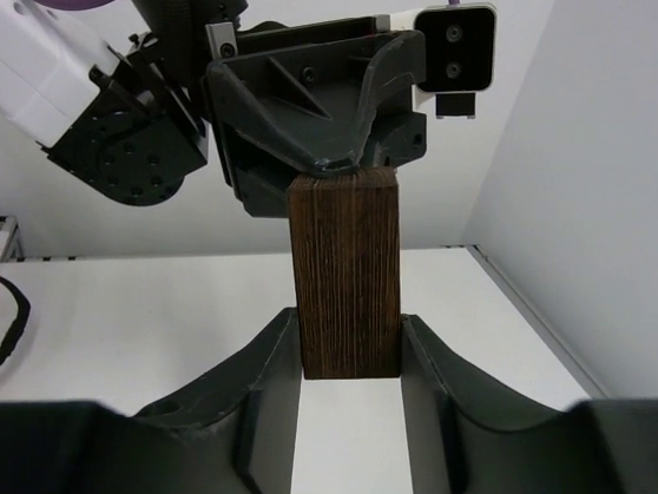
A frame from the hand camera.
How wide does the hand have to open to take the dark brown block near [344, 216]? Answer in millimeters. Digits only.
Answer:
29
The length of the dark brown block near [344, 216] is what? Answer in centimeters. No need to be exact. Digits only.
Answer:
6
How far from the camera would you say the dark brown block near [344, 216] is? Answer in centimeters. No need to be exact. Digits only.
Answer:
12
